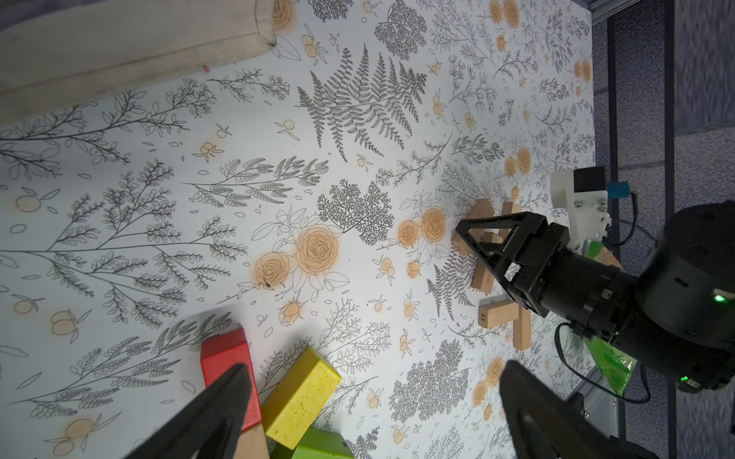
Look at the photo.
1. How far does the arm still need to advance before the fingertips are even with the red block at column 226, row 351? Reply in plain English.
The remaining forward travel before the fingers are even with the red block at column 226, row 351 is 5.8 cm.
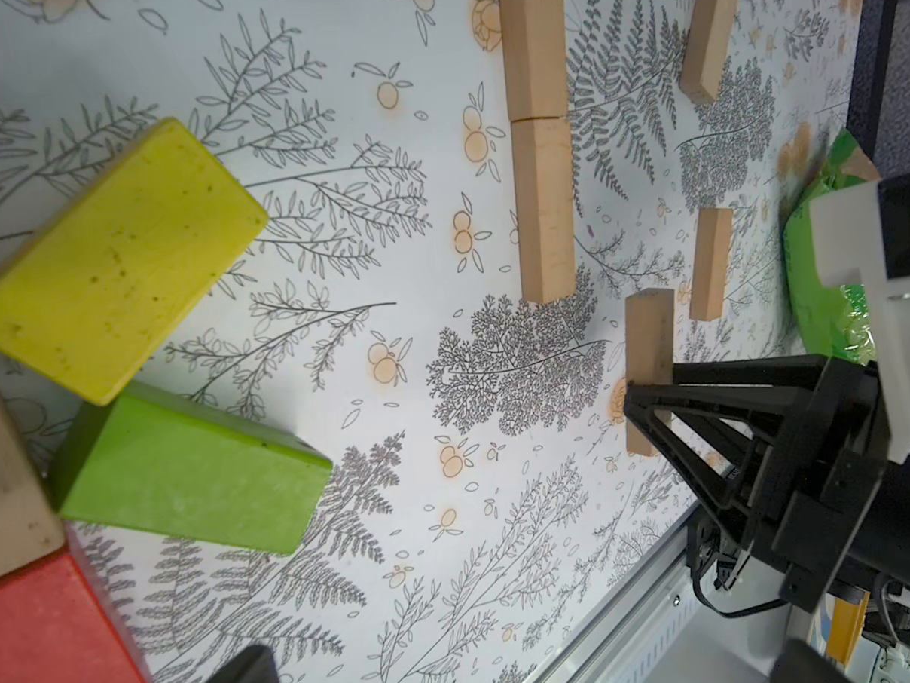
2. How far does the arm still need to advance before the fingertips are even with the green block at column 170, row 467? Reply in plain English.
The remaining forward travel before the fingers are even with the green block at column 170, row 467 is 4.3 cm.
